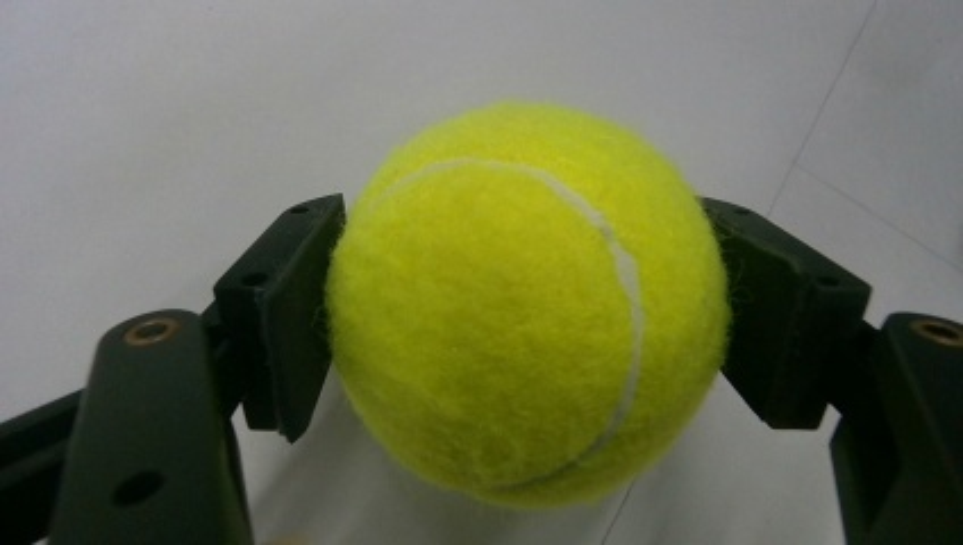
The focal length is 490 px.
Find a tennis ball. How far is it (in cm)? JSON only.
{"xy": [530, 309], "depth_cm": 5.3}
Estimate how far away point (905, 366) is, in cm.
6.3
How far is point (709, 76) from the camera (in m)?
0.164
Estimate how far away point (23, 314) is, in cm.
10.4
